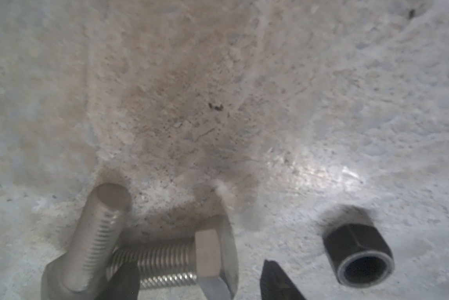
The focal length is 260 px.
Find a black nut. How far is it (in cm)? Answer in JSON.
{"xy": [360, 255], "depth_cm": 9.4}
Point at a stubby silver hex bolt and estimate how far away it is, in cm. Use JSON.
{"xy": [73, 279], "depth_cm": 9.8}
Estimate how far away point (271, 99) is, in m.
0.083
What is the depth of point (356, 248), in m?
0.095
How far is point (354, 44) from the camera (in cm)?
7.5
